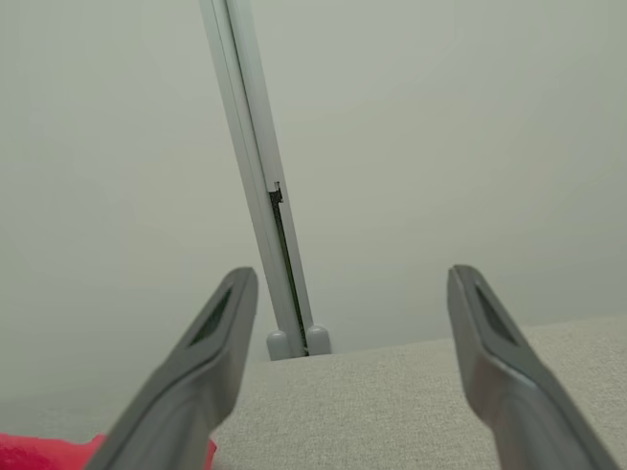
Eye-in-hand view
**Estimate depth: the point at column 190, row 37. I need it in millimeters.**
695 mm

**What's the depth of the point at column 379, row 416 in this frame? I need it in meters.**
0.359 m

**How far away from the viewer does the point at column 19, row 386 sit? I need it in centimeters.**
89.3 cm

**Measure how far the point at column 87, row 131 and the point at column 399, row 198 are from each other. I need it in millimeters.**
492 mm

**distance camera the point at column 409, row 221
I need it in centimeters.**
73.7 cm

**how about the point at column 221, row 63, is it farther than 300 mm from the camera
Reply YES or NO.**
YES

